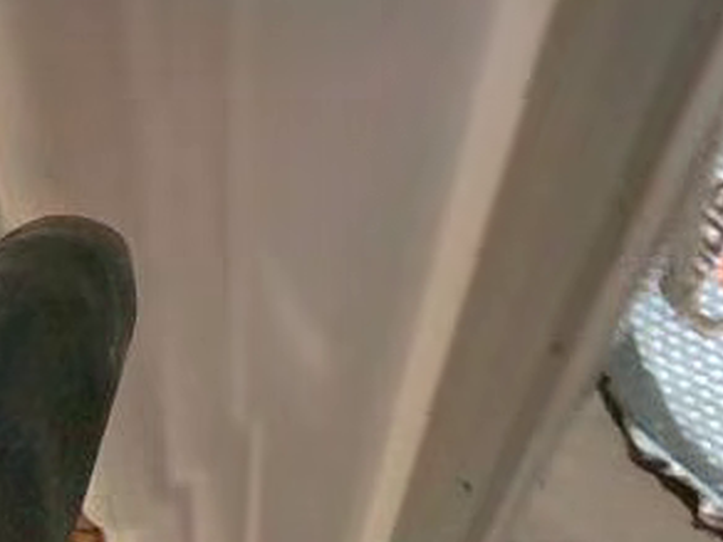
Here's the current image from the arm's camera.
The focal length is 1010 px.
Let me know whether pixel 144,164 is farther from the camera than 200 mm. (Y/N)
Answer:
N.
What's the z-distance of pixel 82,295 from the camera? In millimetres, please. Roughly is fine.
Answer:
84 mm.
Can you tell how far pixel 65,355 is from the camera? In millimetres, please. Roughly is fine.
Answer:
79 mm.
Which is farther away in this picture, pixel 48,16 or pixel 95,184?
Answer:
Pixel 95,184.
